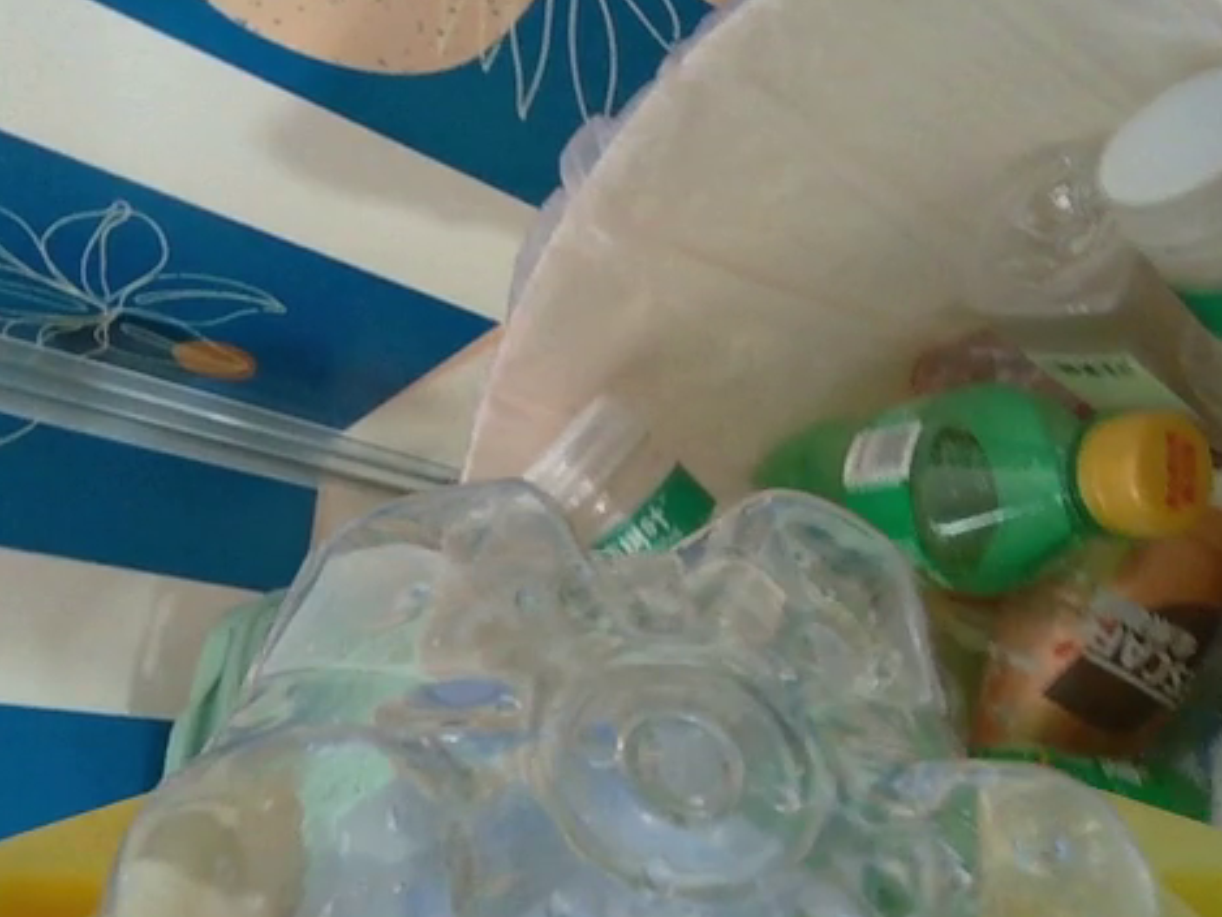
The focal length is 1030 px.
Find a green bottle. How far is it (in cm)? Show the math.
Location: (986, 480)
Edge pixels: (964, 389), (1013, 586)
Span in pixels = √((1013 - 964)² + (586 - 389)²) = 203 px
Real span ≈ 5.9 cm
Distance from the camera = focal length × real span / span in pixels = 1030 × 5.9 / 203 = 29.9 cm
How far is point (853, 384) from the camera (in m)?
0.383
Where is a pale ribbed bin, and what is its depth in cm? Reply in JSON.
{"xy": [749, 240], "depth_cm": 33.5}
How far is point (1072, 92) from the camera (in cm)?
26.7
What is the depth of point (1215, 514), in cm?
29.1
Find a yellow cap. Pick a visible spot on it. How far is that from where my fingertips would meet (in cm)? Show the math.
Where the fingertips would meet: pixel (627, 822), depth ≈ 9.4 cm
Yellow cap: pixel (1147, 462), depth ≈ 24.3 cm
Ahead = object depth - fingertip depth = 24.3 - 9.4 = 14.9 cm
Right of the fingertips ≈ 12.6 cm
Down from the fingertips ≈ -3.2 cm
Total distance = √(ahead² + right² + down²) = √(14.9² + 12.6² + (-3.2)²) = 19.8 cm
